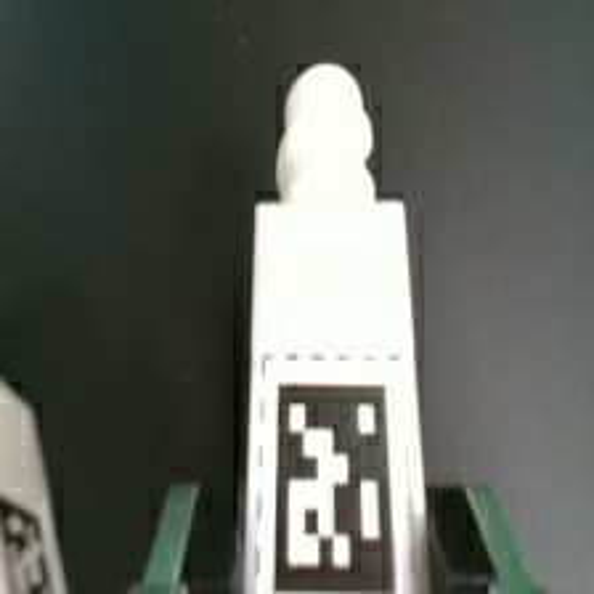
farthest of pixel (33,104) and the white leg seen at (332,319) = Pixel (33,104).
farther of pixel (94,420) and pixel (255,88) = Pixel (255,88).
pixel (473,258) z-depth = 14 centimeters.
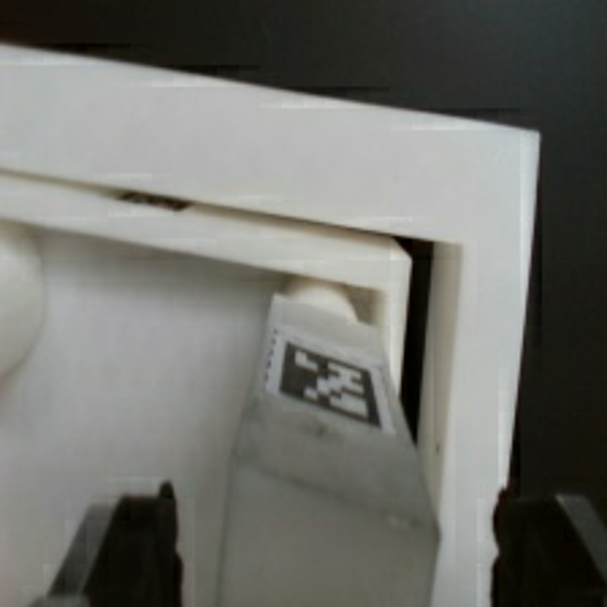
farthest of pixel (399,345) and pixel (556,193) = Pixel (556,193).
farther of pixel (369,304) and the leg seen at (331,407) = Pixel (369,304).
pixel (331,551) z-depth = 7 centimeters.
